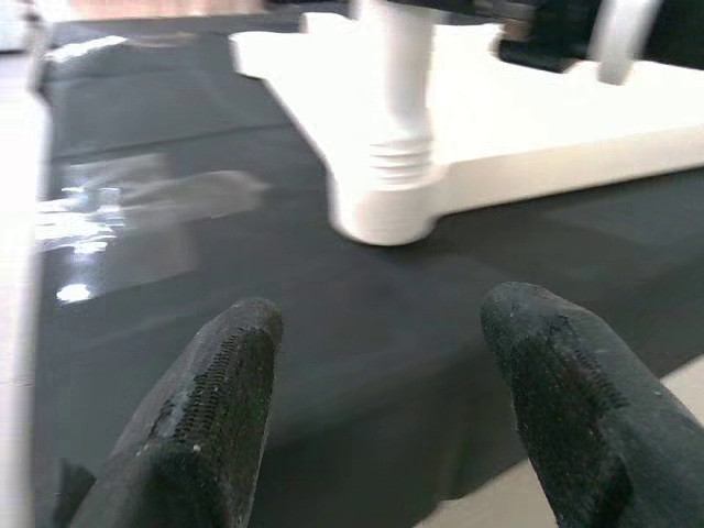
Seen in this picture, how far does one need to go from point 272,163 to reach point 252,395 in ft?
0.91

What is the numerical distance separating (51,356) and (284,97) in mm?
307

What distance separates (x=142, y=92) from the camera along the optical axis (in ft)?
1.44

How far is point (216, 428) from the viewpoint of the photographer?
0.06 meters

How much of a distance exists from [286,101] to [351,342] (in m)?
0.29

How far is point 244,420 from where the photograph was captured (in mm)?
72

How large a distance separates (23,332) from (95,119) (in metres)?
0.26

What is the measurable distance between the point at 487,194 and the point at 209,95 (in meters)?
0.31

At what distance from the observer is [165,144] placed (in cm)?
34.8

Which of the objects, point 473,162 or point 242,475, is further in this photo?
point 473,162

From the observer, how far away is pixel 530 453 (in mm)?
78

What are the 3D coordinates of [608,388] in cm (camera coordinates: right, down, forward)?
(3.5, 1.7, 6.2)

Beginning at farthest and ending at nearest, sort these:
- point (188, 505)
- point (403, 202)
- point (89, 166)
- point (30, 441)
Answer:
point (89, 166), point (403, 202), point (30, 441), point (188, 505)

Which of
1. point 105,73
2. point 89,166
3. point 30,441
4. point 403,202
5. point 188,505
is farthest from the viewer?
point 105,73

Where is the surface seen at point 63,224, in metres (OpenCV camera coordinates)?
(-0.170, -0.023, 0.256)

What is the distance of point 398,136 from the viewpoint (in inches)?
8.11

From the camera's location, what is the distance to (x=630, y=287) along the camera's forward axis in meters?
0.24

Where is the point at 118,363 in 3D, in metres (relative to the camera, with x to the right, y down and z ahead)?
(-0.096, 0.040, 0.179)

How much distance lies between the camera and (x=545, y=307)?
0.08 meters

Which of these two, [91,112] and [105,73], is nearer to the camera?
[91,112]

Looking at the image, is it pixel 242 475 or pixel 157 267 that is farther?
pixel 157 267

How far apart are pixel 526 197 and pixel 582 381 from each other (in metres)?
0.25

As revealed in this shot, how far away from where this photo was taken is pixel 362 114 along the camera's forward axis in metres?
0.21
